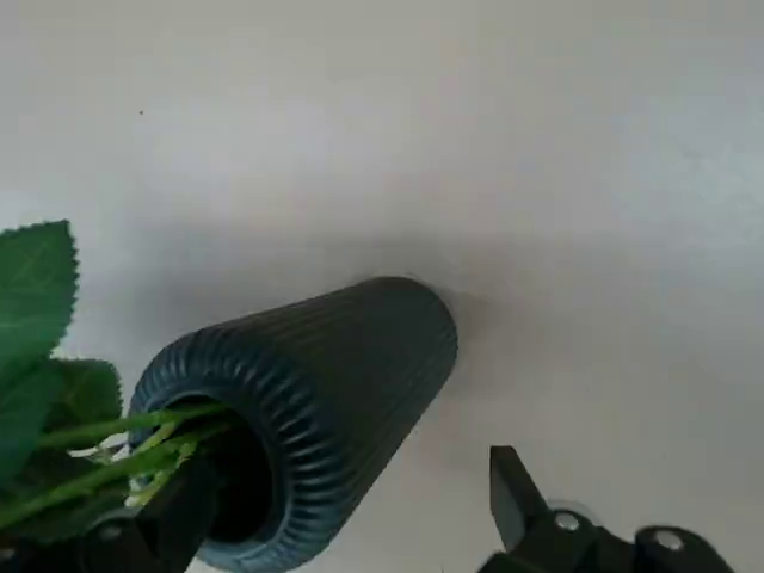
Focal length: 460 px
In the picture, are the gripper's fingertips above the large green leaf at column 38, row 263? No.
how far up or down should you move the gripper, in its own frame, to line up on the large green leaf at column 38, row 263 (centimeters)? Nudge it 6.5 centimetres up.
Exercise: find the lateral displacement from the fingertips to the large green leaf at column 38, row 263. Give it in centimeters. For the large green leaf at column 38, row 263: 7.7 centimetres to the left.
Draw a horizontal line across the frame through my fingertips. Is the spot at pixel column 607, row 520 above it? No.
